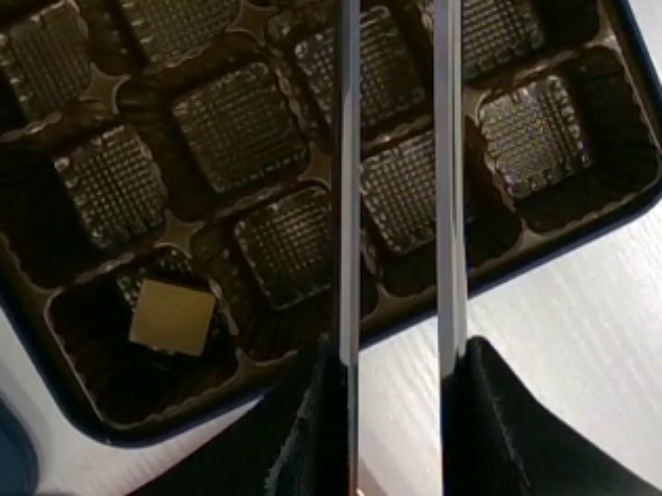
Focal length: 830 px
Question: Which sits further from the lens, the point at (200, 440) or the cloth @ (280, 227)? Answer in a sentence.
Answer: I can't see the cloth here.

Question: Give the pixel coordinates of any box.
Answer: (619, 199)

